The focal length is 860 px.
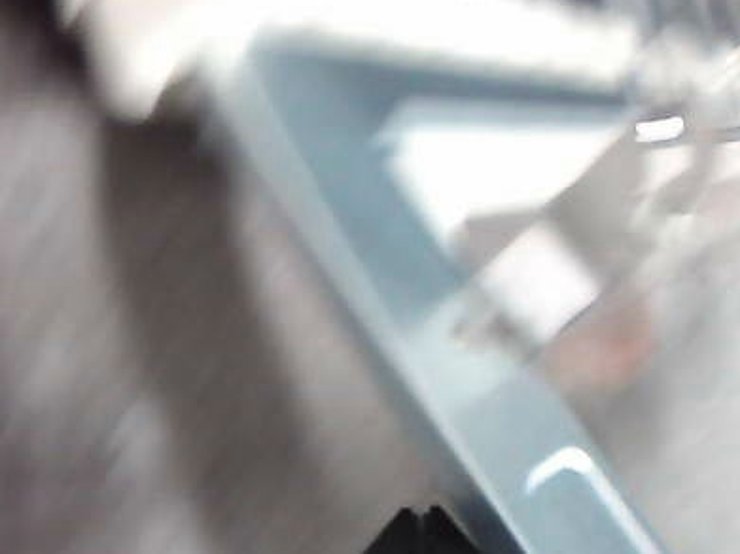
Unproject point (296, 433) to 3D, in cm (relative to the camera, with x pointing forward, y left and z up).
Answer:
(18.8, 1.6, -3.5)

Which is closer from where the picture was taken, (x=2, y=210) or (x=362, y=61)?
(x=2, y=210)

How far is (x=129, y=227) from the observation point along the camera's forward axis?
0.170m

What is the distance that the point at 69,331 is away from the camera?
0.154 m

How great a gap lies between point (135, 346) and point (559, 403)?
9.3 centimetres

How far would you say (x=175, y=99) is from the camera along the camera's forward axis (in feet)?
0.511

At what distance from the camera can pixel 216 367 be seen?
17.7 centimetres

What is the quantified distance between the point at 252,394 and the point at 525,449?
58 millimetres

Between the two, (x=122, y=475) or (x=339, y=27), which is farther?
(x=339, y=27)

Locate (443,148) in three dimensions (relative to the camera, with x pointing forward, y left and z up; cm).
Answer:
(21.0, -1.8, 3.1)

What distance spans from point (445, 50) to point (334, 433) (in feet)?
0.319

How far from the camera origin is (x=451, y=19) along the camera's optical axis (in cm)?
21.9

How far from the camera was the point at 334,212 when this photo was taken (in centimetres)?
16.0

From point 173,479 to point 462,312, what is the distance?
6.6 cm

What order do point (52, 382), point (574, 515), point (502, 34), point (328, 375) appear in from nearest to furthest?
point (52, 382) → point (574, 515) → point (328, 375) → point (502, 34)

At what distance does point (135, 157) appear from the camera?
17.5 centimetres

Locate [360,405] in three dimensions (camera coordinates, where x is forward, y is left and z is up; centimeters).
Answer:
(20.5, 0.2, -3.1)

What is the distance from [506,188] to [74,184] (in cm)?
11.6

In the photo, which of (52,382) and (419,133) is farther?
(419,133)

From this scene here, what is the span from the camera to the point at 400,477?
0.209 m

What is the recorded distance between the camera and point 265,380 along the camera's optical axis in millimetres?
186

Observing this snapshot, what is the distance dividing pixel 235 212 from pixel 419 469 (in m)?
0.079

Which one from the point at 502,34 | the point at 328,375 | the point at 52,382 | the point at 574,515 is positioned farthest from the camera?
the point at 502,34
